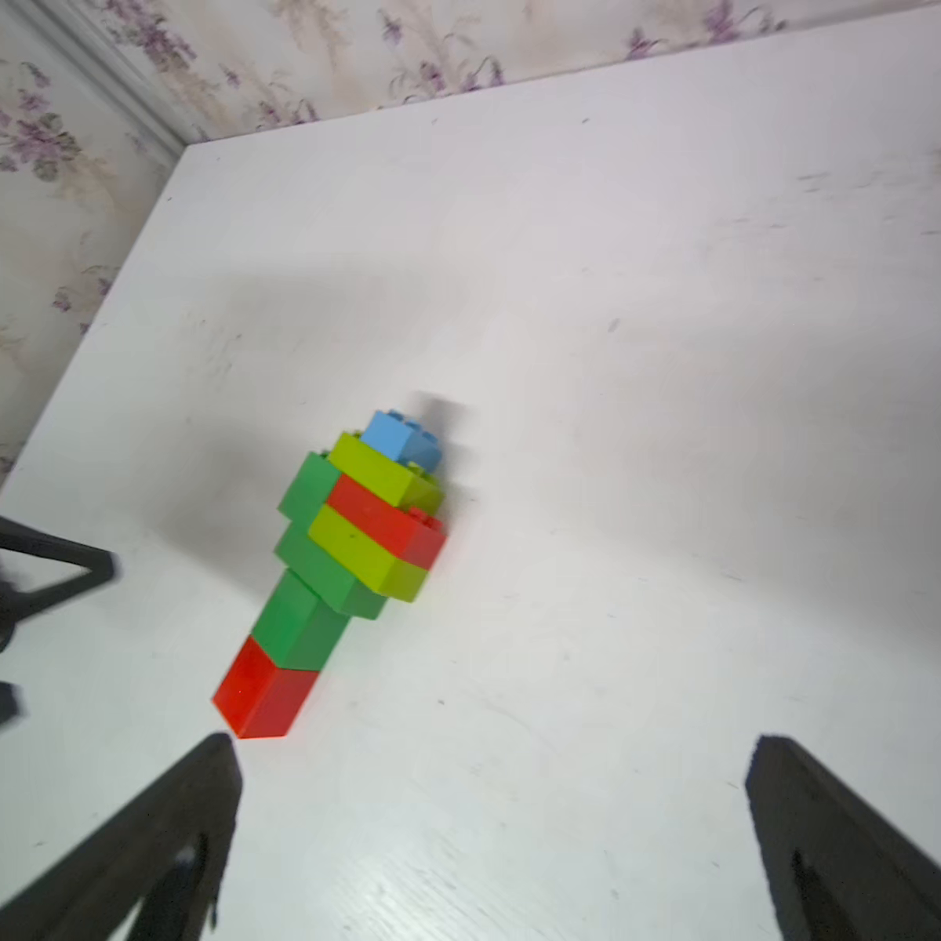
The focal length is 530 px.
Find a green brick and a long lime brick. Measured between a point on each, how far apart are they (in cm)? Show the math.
Green brick: pixel (296, 632), depth ≈ 28.2 cm
Long lime brick: pixel (384, 573), depth ≈ 26.7 cm
Offset across the image ≈ 6.0 cm
Depth offset = 28.2 - 26.7 = 1.5 cm
Total distance = √(offset across the image² + depth offset²) = √(6.0² + 1.5²) = 6.2 cm
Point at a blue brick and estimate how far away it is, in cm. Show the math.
Pixel: (395, 436)
Edges: (370, 421), (439, 461)
Apparent span = √((439 - 370)² + (461 - 421)²) = 80 px
Physical span ≈ 4.4 cm
Depth = focal length · physical span / apparent span = 530 · 4.4 / 80 = 29.1 cm
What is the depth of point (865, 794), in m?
0.18
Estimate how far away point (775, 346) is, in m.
0.25
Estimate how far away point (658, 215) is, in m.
0.30
